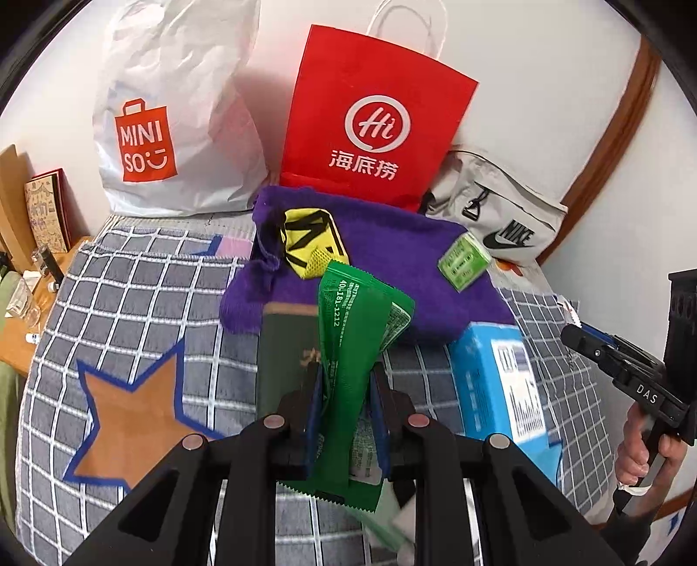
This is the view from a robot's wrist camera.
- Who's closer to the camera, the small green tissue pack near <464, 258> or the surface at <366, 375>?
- The surface at <366, 375>.
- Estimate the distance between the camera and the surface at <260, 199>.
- 31.3 cm.
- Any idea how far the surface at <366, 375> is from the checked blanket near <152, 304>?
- 24.5 cm.
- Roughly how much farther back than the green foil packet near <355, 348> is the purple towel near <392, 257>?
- 25.6 cm.
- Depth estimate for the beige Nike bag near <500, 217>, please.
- 39.8 cm.
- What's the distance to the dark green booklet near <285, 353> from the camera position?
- 18.5 cm.
